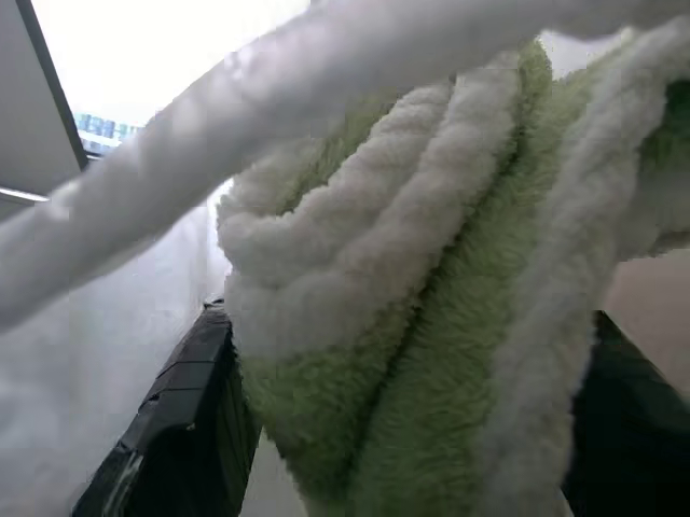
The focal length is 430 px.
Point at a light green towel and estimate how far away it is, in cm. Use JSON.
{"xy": [410, 324], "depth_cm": 6.2}
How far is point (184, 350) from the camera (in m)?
0.068
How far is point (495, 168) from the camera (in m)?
0.063
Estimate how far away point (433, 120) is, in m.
0.068
